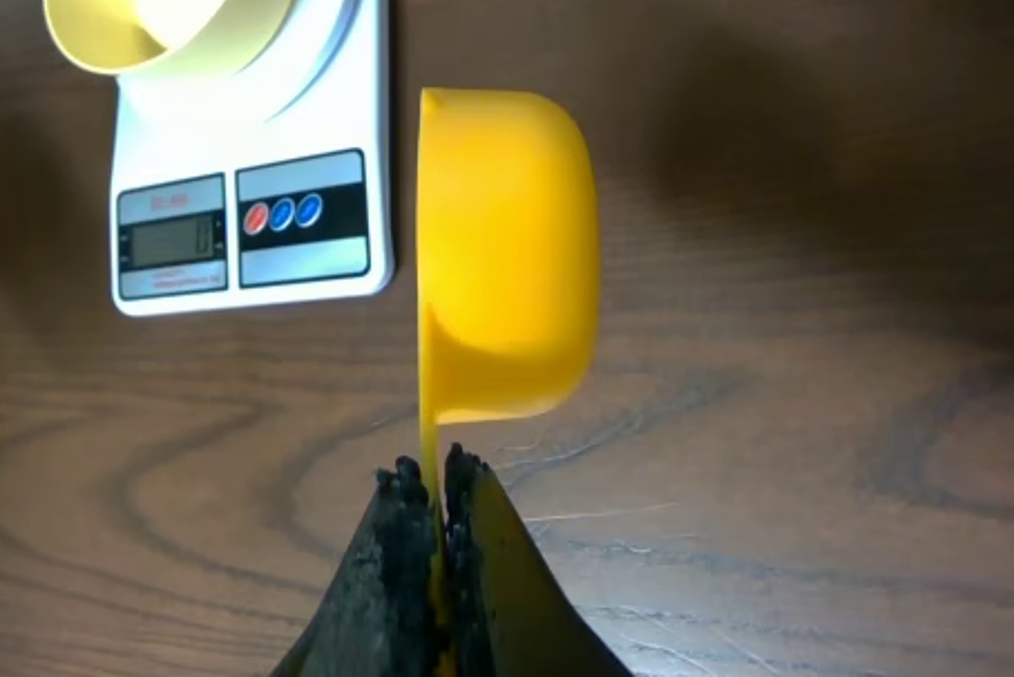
Pushing the yellow scoop seen at column 505, row 220 to the white scale seen at column 253, row 150 moves it, in depth from the camera, farther
To reach the yellow scoop seen at column 505, row 220, the white scale seen at column 253, row 150 would have to move horizontally in the image, toward the right.
